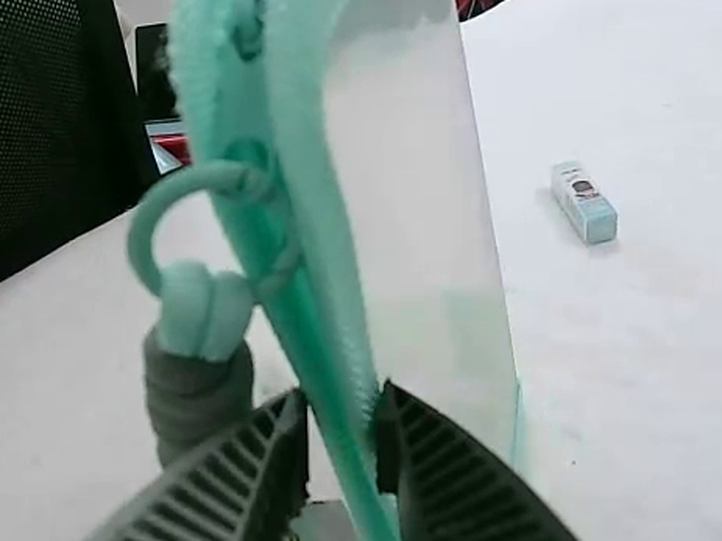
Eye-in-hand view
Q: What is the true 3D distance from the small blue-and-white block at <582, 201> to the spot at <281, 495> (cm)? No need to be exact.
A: 31 centimetres
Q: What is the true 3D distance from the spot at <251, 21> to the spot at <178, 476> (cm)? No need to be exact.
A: 7 centimetres
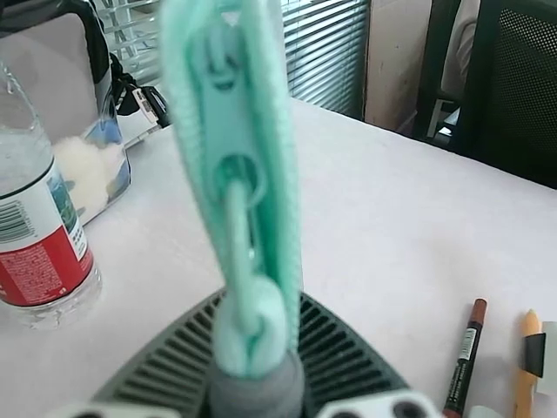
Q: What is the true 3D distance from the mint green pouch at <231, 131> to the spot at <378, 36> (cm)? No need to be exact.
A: 116 centimetres
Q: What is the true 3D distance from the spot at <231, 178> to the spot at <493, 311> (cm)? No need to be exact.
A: 31 centimetres
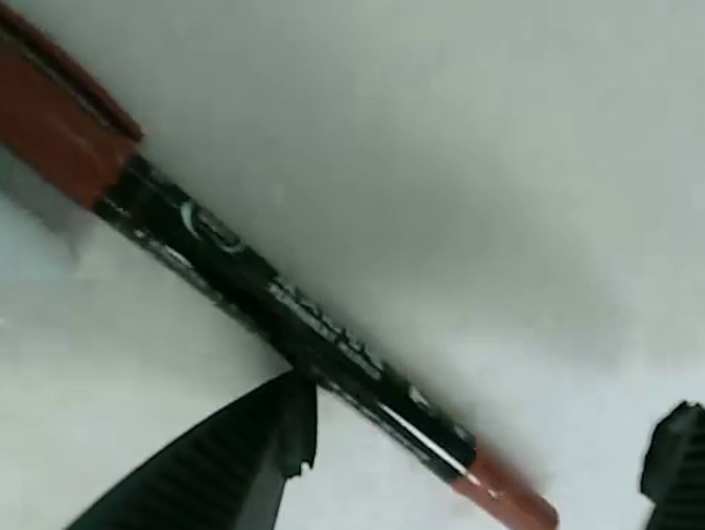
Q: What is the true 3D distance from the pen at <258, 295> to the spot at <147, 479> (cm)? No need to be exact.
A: 4 centimetres
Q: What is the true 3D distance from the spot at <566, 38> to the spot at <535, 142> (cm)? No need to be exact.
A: 2 centimetres
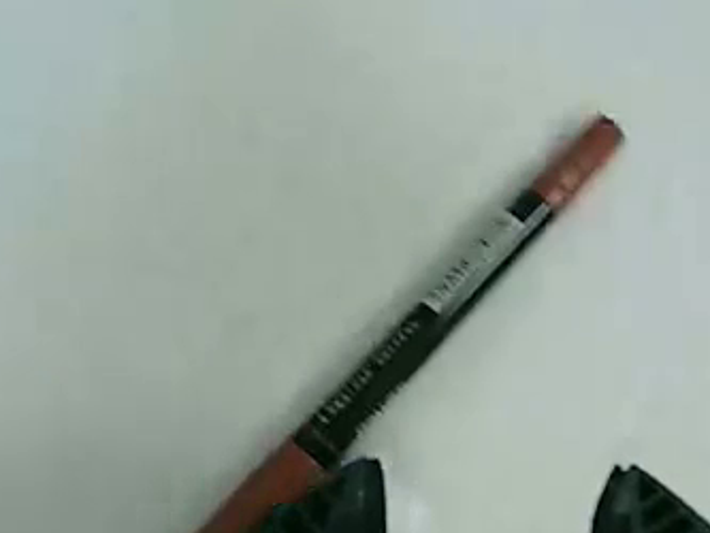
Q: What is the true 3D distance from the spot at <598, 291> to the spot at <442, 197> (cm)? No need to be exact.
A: 4 centimetres
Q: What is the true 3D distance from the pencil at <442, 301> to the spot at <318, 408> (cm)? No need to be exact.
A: 4 centimetres
